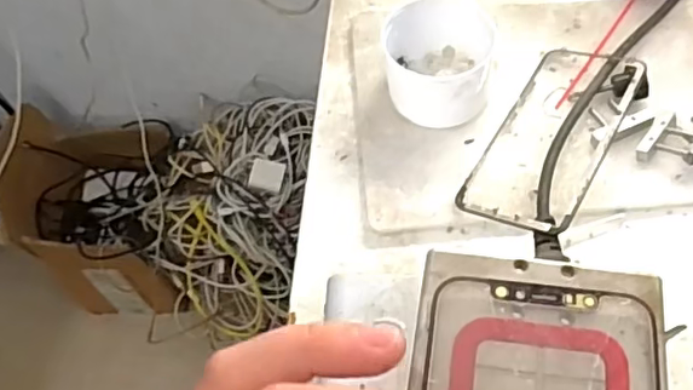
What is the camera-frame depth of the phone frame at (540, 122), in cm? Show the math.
Edge pixels: (598, 55), (508, 226)
Real size parallel to the image plane ≈ 11.6 cm
Apparent size = √((598 - 508)² + (226 - 55)²) = 193 px
Focal length ≈ 680 px
Depth = focal length · real size / apparent size = 680 · 11.6 / 193 = 40.9 cm
